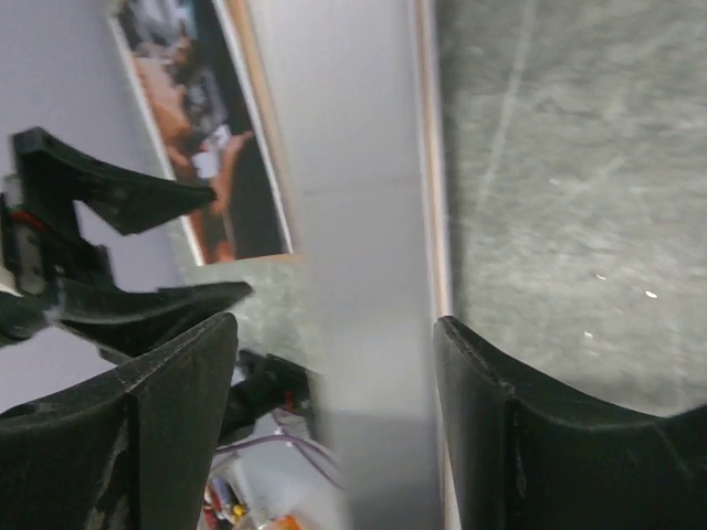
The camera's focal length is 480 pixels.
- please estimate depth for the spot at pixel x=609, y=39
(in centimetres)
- approximately 27.9 cm
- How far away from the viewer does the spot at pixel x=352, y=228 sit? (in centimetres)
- approximately 50.0 cm
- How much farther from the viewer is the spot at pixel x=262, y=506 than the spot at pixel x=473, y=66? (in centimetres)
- approximately 66.0 cm
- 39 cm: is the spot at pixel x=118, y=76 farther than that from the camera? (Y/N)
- Y
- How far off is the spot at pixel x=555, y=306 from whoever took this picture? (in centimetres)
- approximately 36.4 cm
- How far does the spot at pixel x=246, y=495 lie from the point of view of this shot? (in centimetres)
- approximately 105.0 cm
